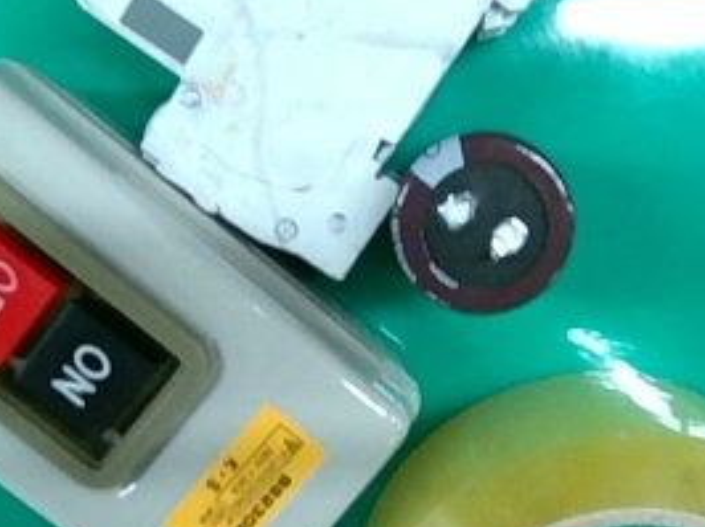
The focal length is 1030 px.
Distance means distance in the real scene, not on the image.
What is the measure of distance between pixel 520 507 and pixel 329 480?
3.5cm

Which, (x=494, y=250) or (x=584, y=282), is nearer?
(x=494, y=250)

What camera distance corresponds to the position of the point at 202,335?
175 millimetres

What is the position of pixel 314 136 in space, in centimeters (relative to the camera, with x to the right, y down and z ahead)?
(-0.6, -2.2, 18.6)

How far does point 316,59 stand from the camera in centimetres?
18.5

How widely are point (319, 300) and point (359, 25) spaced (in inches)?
2.00

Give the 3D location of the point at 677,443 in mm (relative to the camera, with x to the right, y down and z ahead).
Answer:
(58, 32, 178)

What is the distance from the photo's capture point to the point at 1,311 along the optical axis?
0.17 m

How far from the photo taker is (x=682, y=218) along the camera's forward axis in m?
0.22

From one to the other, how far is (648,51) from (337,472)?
0.11 m

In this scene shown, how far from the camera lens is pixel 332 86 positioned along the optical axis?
0.18 metres

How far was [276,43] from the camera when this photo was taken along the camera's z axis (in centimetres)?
18.5

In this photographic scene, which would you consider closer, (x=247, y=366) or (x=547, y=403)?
(x=247, y=366)

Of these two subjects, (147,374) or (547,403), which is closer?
(147,374)

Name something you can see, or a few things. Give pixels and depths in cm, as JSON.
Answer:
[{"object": "grey switch box", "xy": [104, 377], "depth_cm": 17.4}, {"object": "small dark round cap", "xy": [481, 229], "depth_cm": 17.2}, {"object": "white breaker", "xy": [322, 11], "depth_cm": 18.4}]

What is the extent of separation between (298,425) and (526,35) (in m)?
0.10

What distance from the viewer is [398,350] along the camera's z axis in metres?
0.22

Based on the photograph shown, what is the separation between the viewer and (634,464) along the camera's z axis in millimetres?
178
